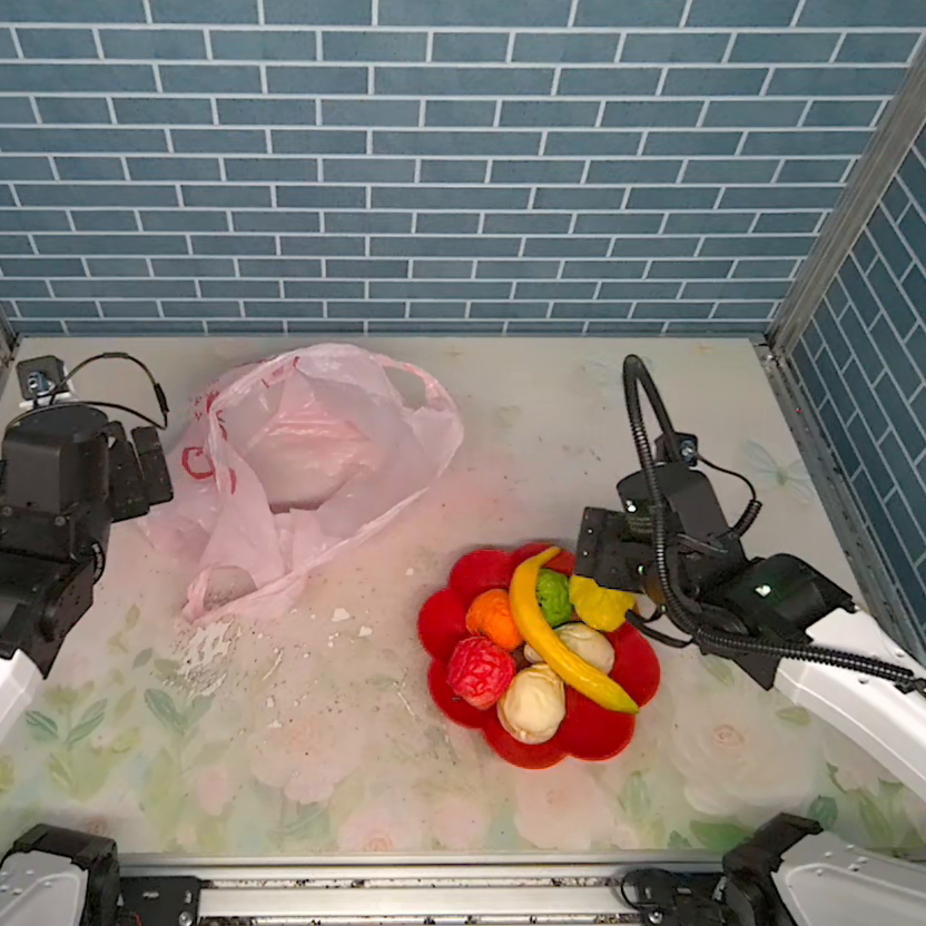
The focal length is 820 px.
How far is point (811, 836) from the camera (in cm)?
66.1
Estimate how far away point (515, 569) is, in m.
0.888
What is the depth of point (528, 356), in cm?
122.5
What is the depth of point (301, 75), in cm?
94.9
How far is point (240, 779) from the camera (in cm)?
83.6
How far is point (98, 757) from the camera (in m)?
0.851
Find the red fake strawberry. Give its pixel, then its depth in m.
(479, 668), 0.833 m
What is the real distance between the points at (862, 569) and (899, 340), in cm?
28.9
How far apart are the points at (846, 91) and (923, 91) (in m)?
0.079
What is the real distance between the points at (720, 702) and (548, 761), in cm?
22.9
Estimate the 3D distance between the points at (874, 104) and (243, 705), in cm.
102.0
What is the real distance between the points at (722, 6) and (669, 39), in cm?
6.0
